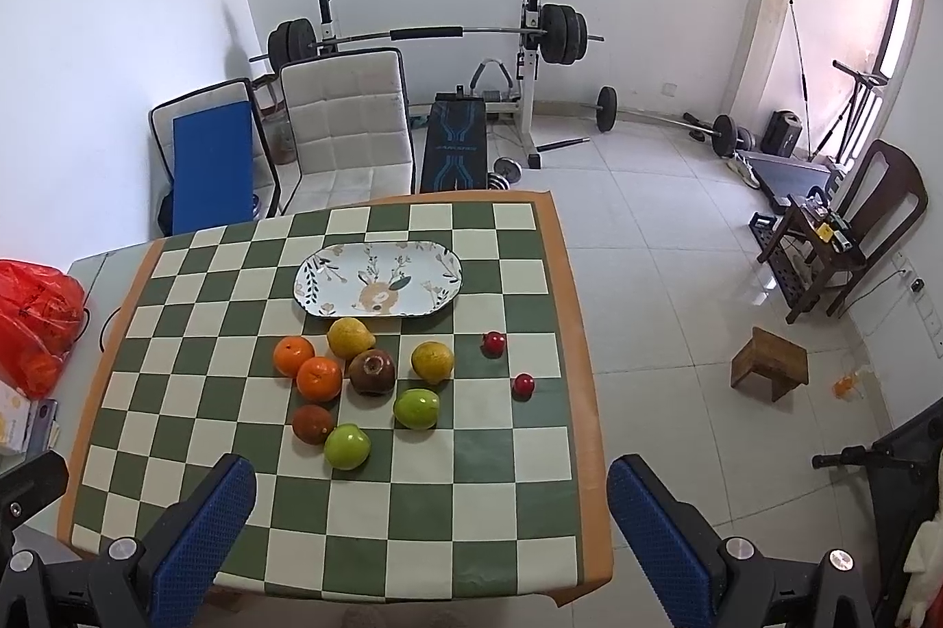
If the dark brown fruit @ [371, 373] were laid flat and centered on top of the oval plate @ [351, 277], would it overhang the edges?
no

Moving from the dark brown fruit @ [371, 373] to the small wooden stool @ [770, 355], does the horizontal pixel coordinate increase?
yes

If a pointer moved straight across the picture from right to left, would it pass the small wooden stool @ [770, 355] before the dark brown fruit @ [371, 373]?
yes

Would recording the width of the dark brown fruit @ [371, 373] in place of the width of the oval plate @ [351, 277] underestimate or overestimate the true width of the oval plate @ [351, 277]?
underestimate

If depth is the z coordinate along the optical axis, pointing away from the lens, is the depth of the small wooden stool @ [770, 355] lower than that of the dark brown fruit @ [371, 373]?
no

